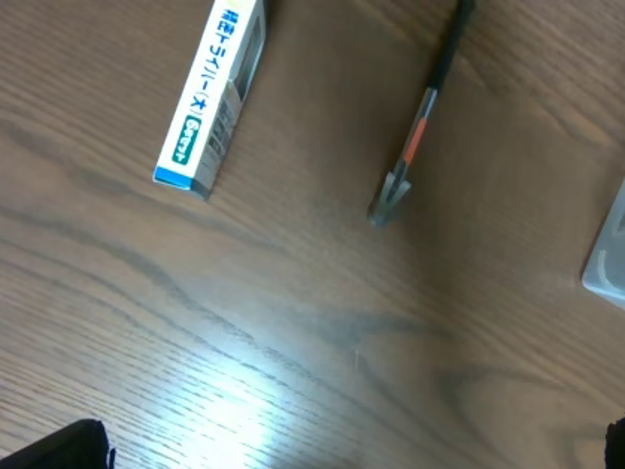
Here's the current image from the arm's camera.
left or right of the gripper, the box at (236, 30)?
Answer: Left for the box at (236, 30).
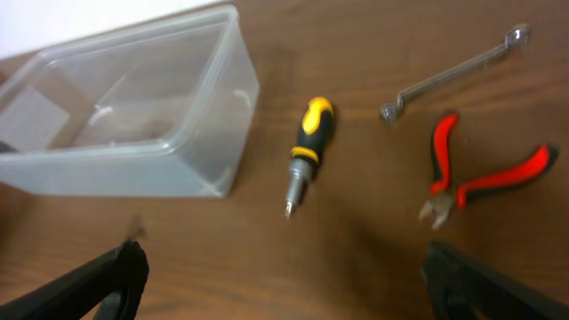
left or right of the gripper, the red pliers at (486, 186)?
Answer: Right for the red pliers at (486, 186).
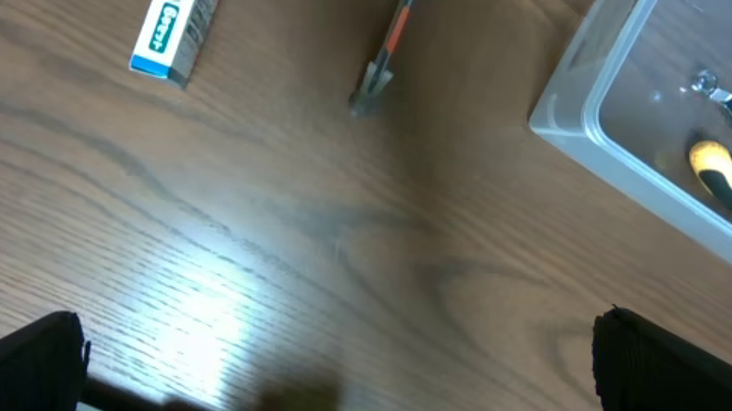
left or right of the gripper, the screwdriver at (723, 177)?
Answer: Right for the screwdriver at (723, 177).
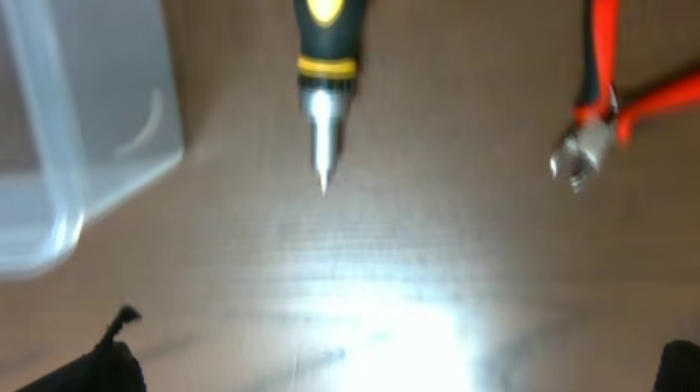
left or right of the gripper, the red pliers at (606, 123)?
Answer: Right for the red pliers at (606, 123).
